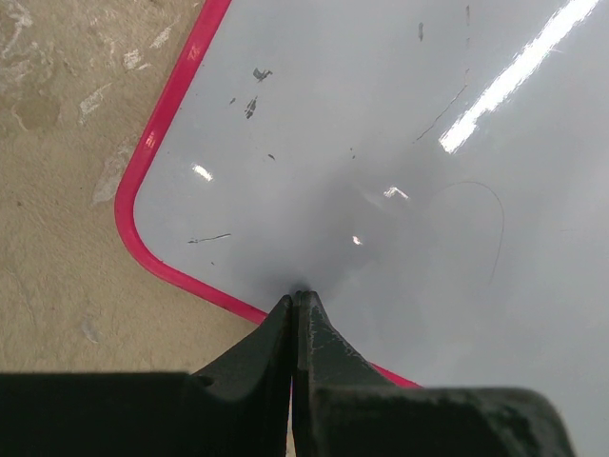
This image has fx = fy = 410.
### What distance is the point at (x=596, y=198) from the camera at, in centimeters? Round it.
14

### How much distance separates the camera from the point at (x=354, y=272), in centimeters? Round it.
15

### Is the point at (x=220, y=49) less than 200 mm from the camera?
Yes

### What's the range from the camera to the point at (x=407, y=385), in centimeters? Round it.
17

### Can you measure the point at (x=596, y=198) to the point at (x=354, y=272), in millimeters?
88

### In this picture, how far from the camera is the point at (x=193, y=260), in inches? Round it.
6

